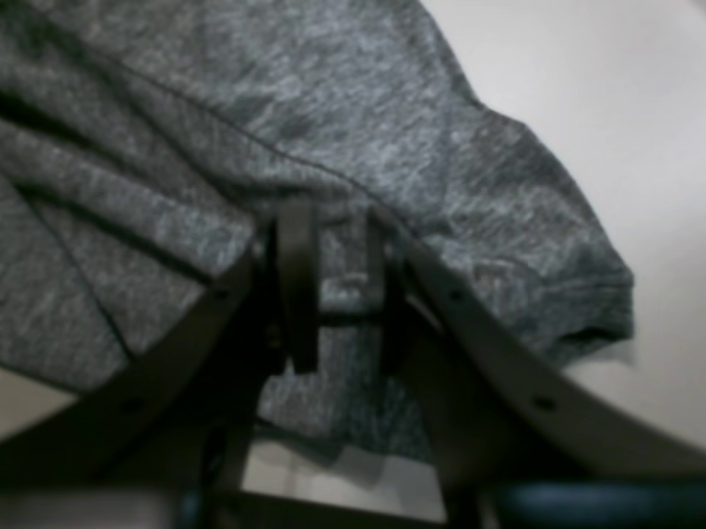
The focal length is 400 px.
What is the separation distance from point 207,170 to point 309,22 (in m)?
0.066

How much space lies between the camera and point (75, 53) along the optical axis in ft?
0.454

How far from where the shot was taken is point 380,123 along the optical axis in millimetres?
142

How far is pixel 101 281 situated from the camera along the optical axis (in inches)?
5.20

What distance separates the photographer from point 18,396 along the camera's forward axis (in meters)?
0.130

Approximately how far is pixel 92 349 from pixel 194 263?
0.042 metres

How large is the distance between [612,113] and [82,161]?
8.41 inches

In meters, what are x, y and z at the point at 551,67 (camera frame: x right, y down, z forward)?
(0.086, -0.086, 0.178)

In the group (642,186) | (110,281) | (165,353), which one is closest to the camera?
(165,353)

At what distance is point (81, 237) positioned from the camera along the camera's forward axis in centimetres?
13.5

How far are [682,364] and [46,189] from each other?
0.833 ft

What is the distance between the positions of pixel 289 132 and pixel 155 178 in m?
0.049

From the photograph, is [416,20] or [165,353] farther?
[416,20]

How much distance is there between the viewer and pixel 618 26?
0.185 meters

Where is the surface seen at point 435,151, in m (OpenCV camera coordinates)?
(0.029, -0.040, 0.142)

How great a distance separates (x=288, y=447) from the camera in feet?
0.484

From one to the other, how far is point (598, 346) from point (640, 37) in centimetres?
14.2

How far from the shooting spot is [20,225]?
132 millimetres

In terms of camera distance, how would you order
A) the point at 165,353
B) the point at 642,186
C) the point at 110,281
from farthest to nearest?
1. the point at 642,186
2. the point at 110,281
3. the point at 165,353

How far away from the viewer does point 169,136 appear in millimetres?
136

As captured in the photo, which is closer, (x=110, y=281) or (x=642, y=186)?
(x=110, y=281)

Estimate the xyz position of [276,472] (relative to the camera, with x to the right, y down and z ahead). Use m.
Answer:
(-0.028, 0.076, 0.146)
